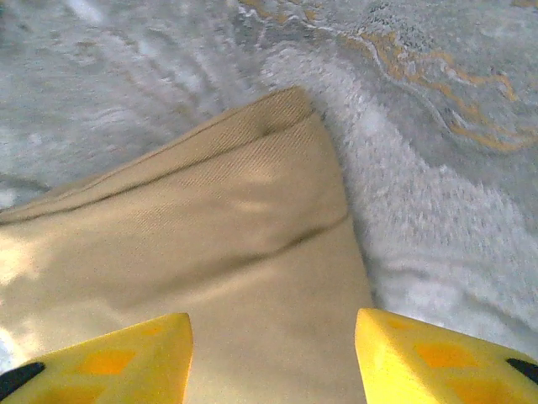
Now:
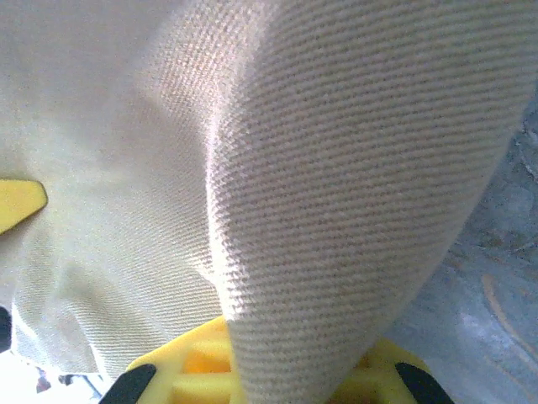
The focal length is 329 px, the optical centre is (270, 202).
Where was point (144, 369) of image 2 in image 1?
on the gripper
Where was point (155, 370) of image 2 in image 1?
on the gripper
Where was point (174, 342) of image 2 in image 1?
moved
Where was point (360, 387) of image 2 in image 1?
on the gripper
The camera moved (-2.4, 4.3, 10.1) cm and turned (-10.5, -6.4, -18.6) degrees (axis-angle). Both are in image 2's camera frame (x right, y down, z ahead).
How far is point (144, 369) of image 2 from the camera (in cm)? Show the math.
In image 1: it moves with the camera, so can't triangulate
Estimated depth ≈ 6.2 cm
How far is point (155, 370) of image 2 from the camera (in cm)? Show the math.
In image 1: it moves with the camera, so can't triangulate
Estimated depth ≈ 6.2 cm
